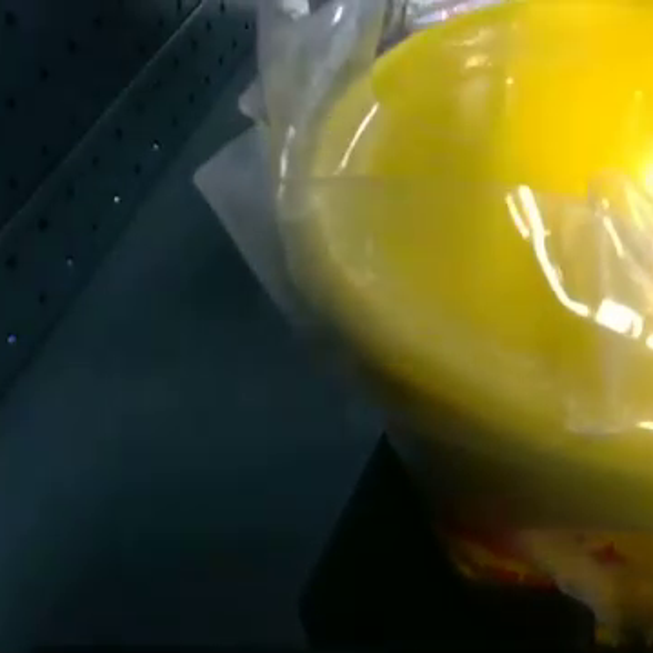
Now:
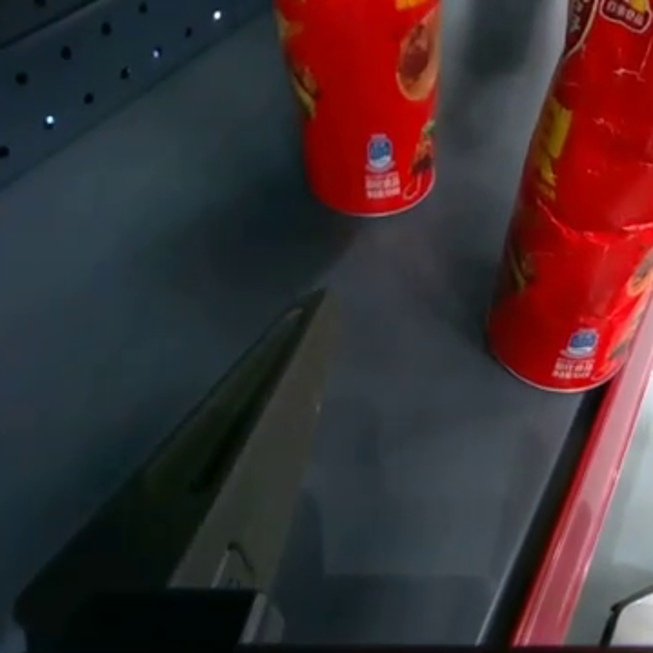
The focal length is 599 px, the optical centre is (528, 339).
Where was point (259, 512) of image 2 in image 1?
on the gripper
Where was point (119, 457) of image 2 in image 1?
out of view
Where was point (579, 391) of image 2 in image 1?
out of view
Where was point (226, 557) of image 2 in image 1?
on the gripper
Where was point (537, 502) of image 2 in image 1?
out of view
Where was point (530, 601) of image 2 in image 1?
out of view
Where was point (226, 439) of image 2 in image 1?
on the gripper
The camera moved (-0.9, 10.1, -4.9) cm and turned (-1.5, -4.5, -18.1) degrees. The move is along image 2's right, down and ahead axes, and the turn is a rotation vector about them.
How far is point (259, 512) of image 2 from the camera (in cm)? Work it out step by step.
Match in image 1: it moves with the camera, so can't triangulate
Estimated depth: about 8.8 cm
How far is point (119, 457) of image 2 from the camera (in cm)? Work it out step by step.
Match in image 1: out of view, so can't triangulate
Estimated depth: about 21.3 cm
